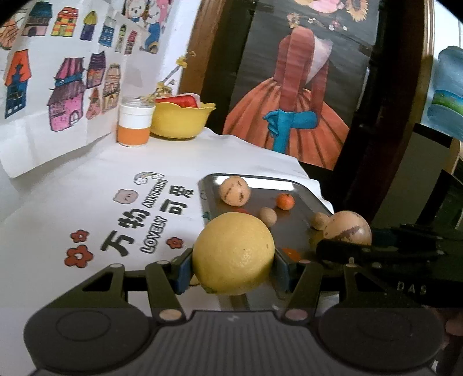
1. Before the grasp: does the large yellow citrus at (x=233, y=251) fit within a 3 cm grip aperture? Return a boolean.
False
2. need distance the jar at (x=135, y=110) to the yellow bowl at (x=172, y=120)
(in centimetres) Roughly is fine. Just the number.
11
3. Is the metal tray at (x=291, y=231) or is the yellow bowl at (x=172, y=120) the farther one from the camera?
yellow bowl
